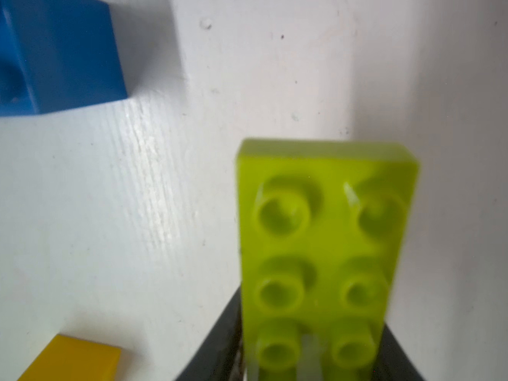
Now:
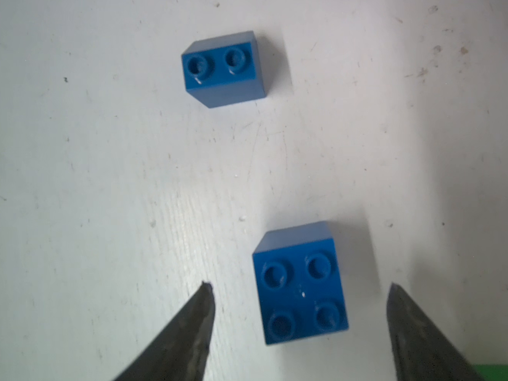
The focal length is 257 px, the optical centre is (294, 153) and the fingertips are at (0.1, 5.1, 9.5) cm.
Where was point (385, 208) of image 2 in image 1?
[202, 0]
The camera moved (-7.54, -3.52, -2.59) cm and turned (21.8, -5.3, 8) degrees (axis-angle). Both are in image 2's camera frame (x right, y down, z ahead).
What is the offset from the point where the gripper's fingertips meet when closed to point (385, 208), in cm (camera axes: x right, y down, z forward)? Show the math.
In image 1: (202, 0)
Lens distortion: small
Without the rotation = (202, 0) rotated by (-21.8, 5.3, -8) degrees = (227, 125)
Shift in x = 227 - 385 = -158 px
Pixels from centre = 227 - 294 = -67 px
Depth = (focal length * move right - pixels from centre * move ahead) / shift = (257 * (-7.54) - (-67) * (-2.59)) / (-158) = (-1937.78 - 173.53) / (-158) = -2111.31 / (-158) = 13.4 cm
Right of the camera ≈ 4.7 cm
Down from the camera ≈ 2.7 cm
From the fingertips = (right, down, depth) - fingertips = (4.7, 2.7, 13.4) - (0.1, 5.1, 9.5) = (4.6, -2.4, 3.9) cm
Between the fingers? no
